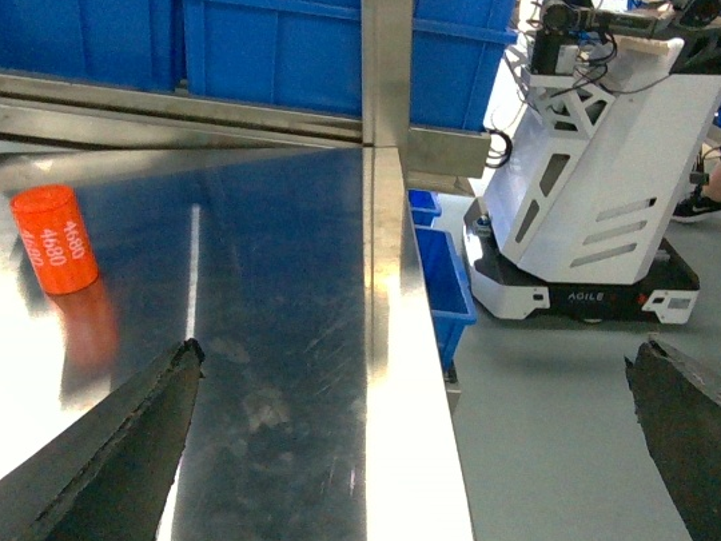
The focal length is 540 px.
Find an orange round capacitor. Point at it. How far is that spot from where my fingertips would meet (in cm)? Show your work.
Where the fingertips would meet: at (410, 356), depth ≈ 10.1 cm
Orange round capacitor: at (44, 210), depth ≈ 41.6 cm
Ahead = object depth − fingertip depth = 41.6 − 10.1 = 31.5 cm
Right of the fingertips ≈ -25.7 cm
Down from the fingertips ≈ -4.2 cm
Total distance = √(ahead² + right² + down²) = √(31.5² + (-25.7)² + (-4.2)²) = 40.9 cm
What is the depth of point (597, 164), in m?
1.39
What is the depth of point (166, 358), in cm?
9.5
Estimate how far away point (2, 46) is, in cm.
79.9
